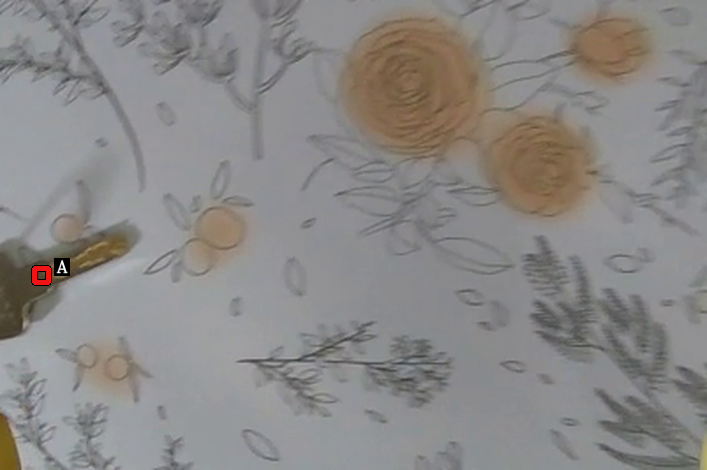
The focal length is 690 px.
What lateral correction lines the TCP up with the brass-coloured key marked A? 8.5 cm to the left.
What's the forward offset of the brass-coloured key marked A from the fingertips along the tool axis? About 8.8 cm.
